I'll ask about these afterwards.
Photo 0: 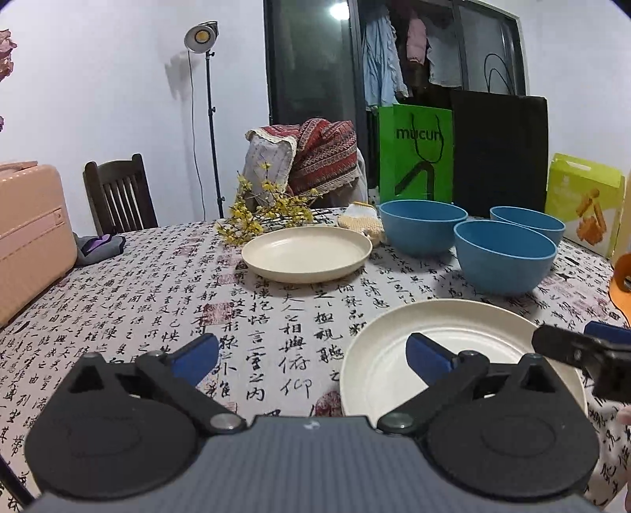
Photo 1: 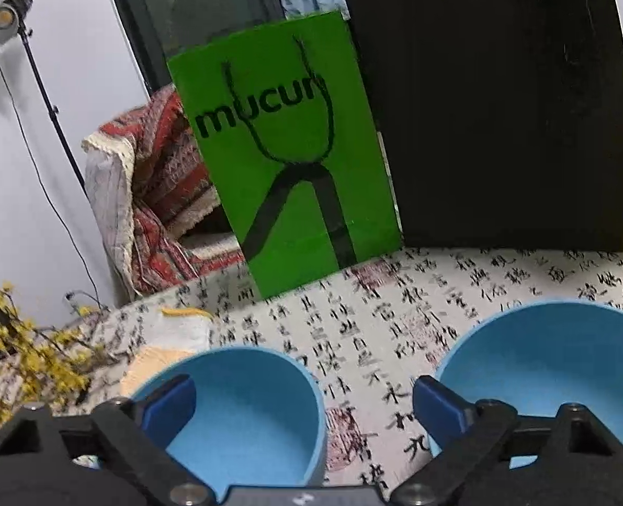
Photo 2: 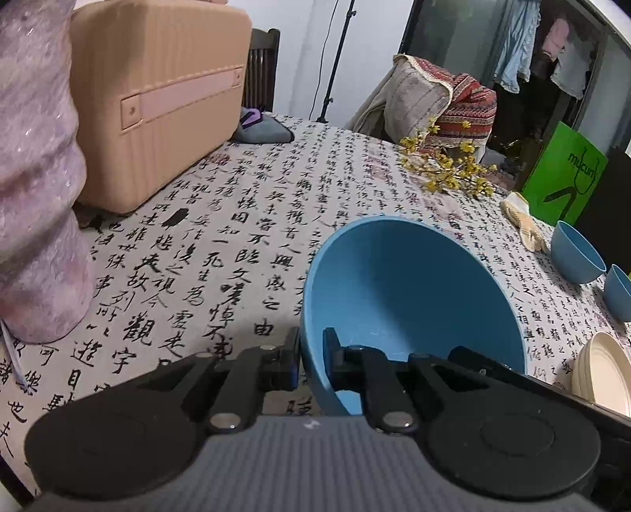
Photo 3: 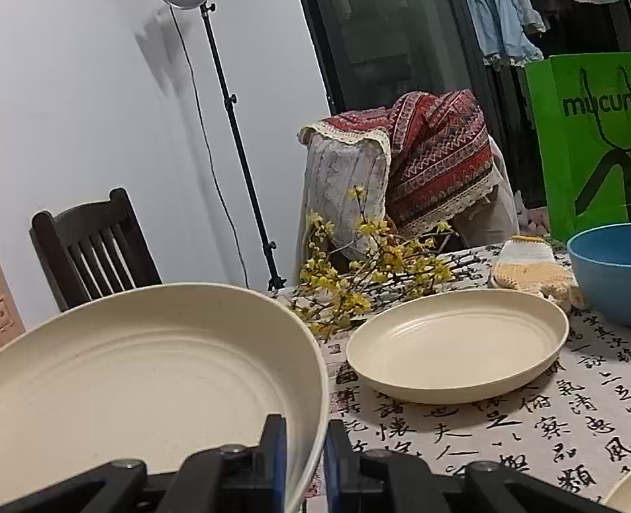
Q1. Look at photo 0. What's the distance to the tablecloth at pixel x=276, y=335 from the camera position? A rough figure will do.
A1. The estimated depth of the tablecloth at pixel x=276, y=335 from the camera is 0.30 metres.

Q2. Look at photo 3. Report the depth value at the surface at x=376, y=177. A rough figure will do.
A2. Relative to the camera, the surface at x=376, y=177 sits at a depth of 1.06 metres.

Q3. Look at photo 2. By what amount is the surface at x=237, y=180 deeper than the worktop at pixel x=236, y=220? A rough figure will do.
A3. The depth of the surface at x=237, y=180 exceeds that of the worktop at pixel x=236, y=220 by 0.06 metres.

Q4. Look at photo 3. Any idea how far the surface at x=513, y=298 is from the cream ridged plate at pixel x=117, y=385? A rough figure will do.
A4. A straight line from the surface at x=513, y=298 to the cream ridged plate at pixel x=117, y=385 would be 0.39 metres long.

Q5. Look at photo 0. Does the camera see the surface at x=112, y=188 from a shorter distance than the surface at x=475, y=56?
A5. yes

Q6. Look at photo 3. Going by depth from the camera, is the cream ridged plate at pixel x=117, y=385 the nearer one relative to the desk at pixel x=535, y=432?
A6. yes

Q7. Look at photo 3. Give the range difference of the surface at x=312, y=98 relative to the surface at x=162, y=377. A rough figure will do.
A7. From the viewpoint, the surface at x=312, y=98 is farther than the surface at x=162, y=377 by approximately 1.78 metres.

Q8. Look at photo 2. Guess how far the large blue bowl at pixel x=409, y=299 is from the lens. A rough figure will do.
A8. The range from the camera to the large blue bowl at pixel x=409, y=299 is 0.21 metres.

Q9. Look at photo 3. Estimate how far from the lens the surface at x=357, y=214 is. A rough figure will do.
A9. Along the camera's viewing axis, the surface at x=357, y=214 is 1.07 metres out.

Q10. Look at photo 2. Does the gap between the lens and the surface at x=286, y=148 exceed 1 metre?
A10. no

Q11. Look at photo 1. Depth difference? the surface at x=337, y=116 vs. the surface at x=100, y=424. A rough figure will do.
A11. The front-to-back separation from the surface at x=100, y=424 back to the surface at x=337, y=116 is 0.29 metres.

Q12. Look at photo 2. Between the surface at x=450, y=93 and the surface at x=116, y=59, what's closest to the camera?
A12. The surface at x=450, y=93 and the surface at x=116, y=59 differ in depth, and the closer of them is the surface at x=116, y=59.

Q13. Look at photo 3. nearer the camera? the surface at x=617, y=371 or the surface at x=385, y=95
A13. Between the surface at x=617, y=371 and the surface at x=385, y=95, the lens is nearest to the surface at x=617, y=371.

